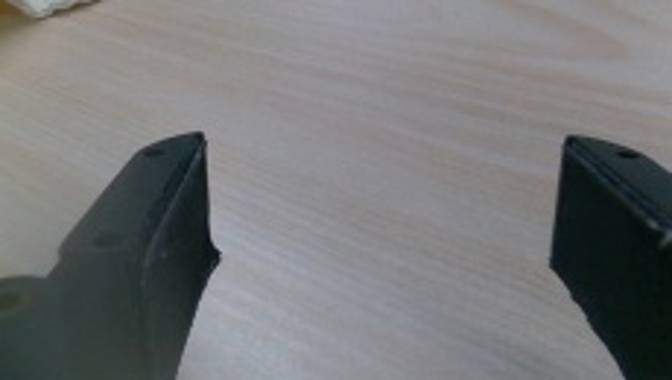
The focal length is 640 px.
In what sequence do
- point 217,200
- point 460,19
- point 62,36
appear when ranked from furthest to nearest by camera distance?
1. point 62,36
2. point 460,19
3. point 217,200

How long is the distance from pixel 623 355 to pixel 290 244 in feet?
0.286

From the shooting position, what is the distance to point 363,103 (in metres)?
0.178

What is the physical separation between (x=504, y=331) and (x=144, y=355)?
8.7cm

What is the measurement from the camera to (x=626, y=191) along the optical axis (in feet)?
0.264

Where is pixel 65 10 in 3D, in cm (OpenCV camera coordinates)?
(-9.9, -6.6, 22.7)

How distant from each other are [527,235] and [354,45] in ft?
0.265

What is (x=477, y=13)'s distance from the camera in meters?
0.193

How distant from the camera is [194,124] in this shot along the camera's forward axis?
0.601 feet

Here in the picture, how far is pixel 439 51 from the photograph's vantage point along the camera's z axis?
186 millimetres

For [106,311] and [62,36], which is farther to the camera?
[62,36]

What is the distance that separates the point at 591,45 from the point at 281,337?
0.118 meters

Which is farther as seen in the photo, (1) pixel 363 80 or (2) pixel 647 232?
(1) pixel 363 80

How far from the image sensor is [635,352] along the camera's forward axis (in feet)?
0.262

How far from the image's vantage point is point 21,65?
0.211m

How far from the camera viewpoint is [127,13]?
0.219 meters

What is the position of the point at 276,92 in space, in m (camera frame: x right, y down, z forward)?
(-0.018, -0.029, 0.186)

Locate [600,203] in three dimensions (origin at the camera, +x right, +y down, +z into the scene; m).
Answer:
(0.035, 0.002, 0.086)

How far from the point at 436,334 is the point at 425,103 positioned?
6.6 cm

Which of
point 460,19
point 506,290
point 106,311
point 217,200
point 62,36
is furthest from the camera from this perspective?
point 62,36

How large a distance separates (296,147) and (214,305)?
48mm

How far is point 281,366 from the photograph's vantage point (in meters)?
0.139

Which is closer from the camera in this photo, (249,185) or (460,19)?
(249,185)
